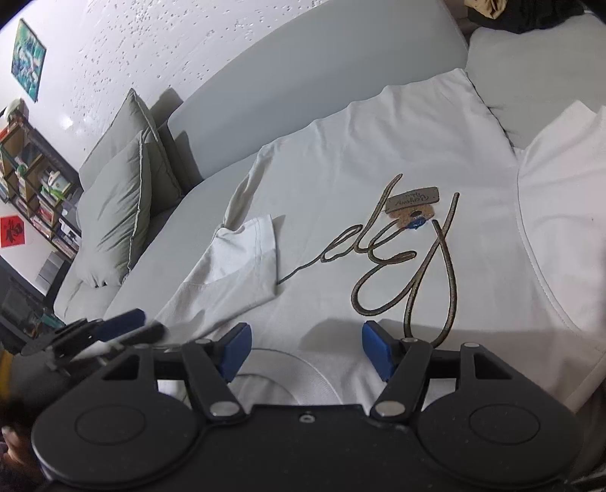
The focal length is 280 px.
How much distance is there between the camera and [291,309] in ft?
0.681

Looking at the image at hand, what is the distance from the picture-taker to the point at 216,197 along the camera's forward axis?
57.5 centimetres

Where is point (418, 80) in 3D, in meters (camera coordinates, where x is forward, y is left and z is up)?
(0.410, -0.204, 0.340)

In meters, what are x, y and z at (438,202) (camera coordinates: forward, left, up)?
(0.200, -0.103, 0.049)

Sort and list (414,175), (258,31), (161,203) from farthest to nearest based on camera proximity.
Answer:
1. (161,203)
2. (258,31)
3. (414,175)

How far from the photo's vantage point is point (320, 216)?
29.8cm

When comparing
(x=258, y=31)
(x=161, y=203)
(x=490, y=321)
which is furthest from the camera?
(x=161, y=203)

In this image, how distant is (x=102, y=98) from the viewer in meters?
0.844

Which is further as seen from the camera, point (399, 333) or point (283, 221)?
point (283, 221)

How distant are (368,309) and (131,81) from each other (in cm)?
118.9

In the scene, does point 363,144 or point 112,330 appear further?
point 363,144

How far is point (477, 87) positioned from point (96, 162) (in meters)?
1.389

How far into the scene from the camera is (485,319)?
4.82 inches

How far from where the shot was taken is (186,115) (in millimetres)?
713

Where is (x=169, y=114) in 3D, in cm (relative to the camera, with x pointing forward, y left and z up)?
(86.0, 51.9, 56.6)

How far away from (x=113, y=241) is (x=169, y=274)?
41.3 cm

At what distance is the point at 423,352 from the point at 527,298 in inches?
3.38

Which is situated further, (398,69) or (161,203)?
(161,203)

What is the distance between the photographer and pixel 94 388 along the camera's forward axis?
0.172 feet

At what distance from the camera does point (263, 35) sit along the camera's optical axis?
0.559 metres

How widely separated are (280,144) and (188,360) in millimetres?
566

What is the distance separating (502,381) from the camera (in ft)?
0.192

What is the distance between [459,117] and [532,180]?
175 millimetres
